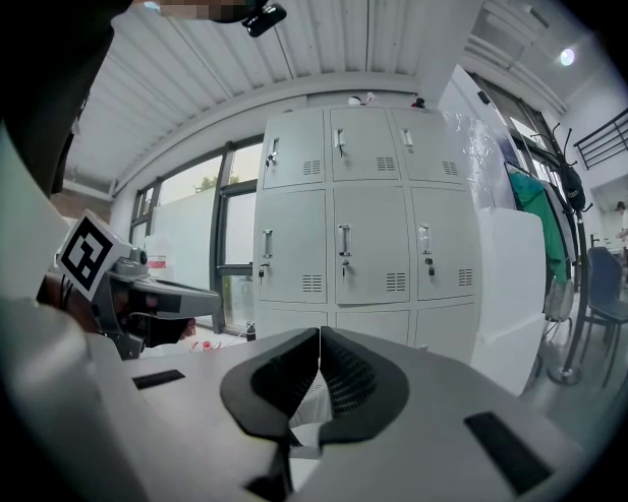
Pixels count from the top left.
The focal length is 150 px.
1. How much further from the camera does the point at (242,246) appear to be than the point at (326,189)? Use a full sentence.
Relative to the camera, the point at (242,246) is deeper than the point at (326,189) by 3.1 ft.
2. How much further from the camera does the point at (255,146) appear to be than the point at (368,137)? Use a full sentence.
Relative to the camera, the point at (255,146) is deeper than the point at (368,137) by 3.6 ft.
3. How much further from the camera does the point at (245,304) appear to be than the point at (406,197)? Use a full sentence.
Relative to the camera, the point at (245,304) is deeper than the point at (406,197) by 3.3 ft.
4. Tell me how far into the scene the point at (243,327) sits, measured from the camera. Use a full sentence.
The distance between the lens and the point at (243,327) is 4.9 ft.
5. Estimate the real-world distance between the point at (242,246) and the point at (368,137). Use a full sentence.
The real-world distance between the point at (242,246) and the point at (368,137) is approximately 4.6 ft.
